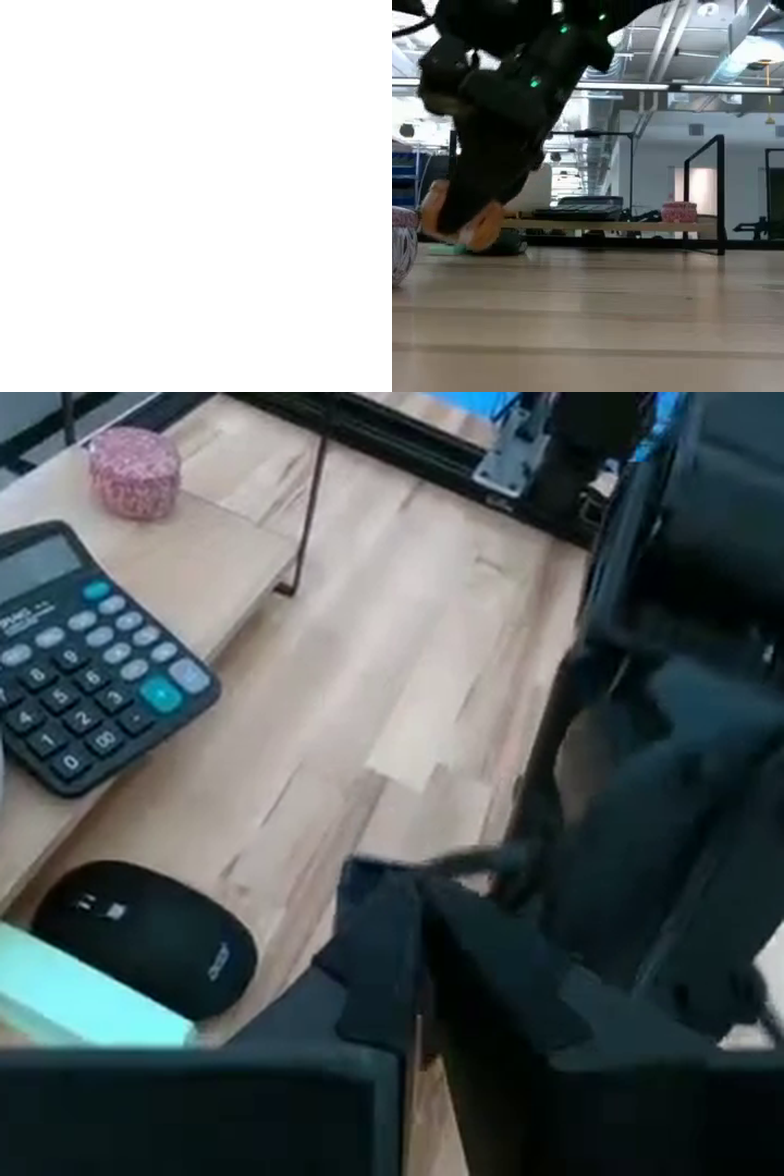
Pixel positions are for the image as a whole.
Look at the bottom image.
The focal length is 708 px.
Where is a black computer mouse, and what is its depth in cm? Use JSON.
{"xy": [144, 939], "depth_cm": 35.4}
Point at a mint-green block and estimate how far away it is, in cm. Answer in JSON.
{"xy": [70, 996], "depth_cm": 30.9}
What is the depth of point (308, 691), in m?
0.536
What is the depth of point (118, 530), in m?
0.511
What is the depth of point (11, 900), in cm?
34.6
